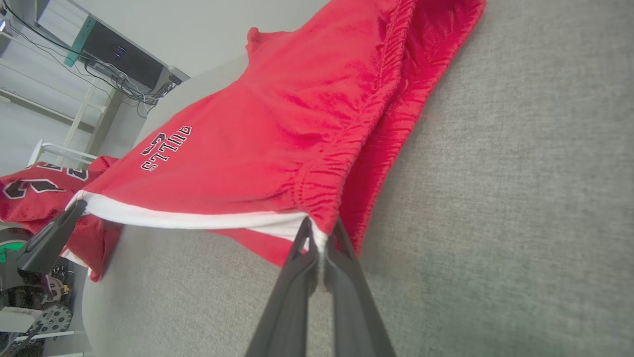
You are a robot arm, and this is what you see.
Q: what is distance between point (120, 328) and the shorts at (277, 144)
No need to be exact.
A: 0.29 m
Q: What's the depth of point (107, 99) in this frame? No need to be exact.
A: 2.21 m
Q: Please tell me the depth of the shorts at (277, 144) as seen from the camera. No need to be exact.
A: 0.17 m
